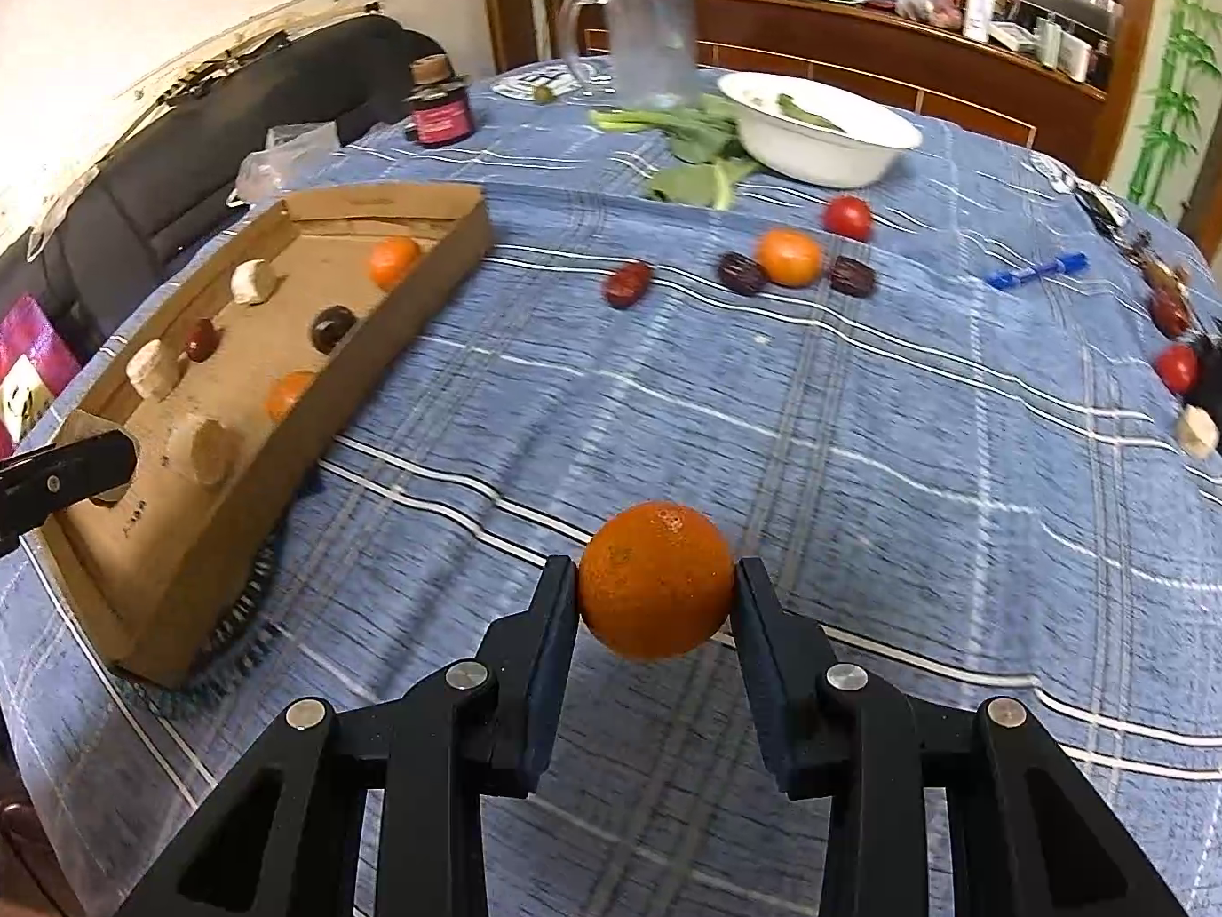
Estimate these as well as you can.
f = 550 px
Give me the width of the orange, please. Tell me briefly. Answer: That'd be about 3.3 cm.
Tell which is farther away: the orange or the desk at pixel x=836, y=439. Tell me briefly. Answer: The desk is more distant.
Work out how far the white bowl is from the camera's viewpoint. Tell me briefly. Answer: 31.5 cm, roughly.
